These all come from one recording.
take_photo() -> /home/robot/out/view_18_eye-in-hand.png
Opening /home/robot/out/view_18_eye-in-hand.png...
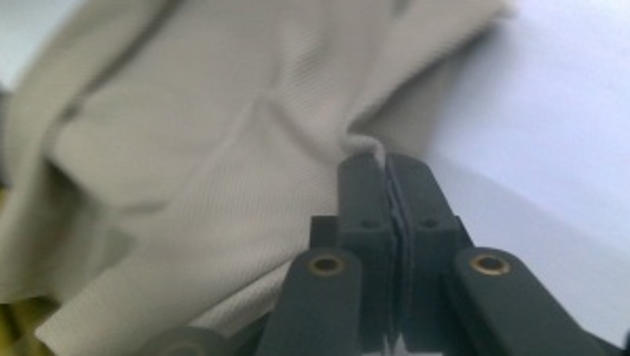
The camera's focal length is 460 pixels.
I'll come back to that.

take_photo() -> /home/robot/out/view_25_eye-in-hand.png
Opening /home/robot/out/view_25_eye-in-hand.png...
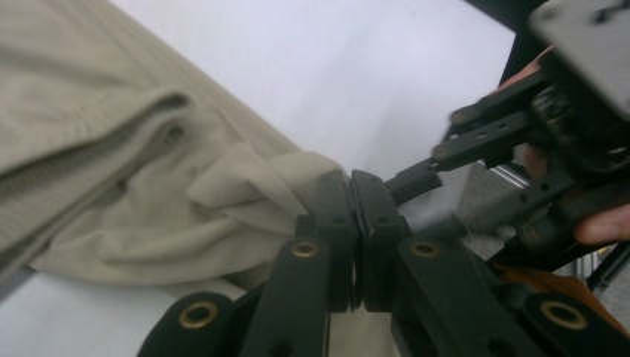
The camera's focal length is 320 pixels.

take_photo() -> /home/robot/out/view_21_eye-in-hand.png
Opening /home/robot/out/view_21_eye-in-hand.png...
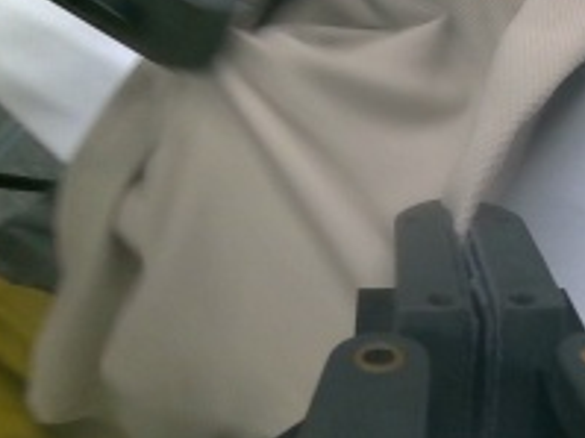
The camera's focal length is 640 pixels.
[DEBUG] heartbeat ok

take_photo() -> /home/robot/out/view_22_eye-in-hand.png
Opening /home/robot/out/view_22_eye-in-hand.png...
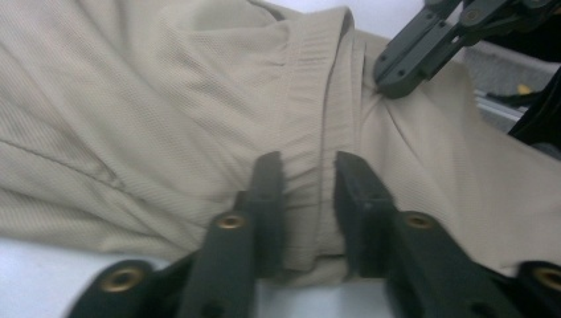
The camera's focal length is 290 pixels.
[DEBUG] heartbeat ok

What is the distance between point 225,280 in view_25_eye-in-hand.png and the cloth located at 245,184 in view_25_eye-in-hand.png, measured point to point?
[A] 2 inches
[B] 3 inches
B

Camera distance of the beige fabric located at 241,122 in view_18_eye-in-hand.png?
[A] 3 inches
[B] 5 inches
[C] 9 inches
B

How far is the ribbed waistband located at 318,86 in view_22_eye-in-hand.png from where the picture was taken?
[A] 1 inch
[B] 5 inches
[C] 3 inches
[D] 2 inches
B

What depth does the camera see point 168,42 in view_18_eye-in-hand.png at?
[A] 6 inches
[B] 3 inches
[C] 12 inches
A

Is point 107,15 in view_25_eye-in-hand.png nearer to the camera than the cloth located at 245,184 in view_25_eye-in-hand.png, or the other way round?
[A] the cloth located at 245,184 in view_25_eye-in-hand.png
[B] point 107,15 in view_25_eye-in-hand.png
A

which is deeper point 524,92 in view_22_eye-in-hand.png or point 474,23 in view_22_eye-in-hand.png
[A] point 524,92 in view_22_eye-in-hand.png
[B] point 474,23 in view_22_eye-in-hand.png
A

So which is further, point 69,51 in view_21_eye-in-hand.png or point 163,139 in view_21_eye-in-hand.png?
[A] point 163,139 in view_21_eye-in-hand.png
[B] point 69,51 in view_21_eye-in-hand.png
B

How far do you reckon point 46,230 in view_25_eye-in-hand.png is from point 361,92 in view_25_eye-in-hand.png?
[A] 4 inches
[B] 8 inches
B

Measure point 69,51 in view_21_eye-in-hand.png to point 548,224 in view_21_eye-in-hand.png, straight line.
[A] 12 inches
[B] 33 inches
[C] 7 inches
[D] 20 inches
C

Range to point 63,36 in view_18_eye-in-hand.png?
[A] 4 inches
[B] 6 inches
B

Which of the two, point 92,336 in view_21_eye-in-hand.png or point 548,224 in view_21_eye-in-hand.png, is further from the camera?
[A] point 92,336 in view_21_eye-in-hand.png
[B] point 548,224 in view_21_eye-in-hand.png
A

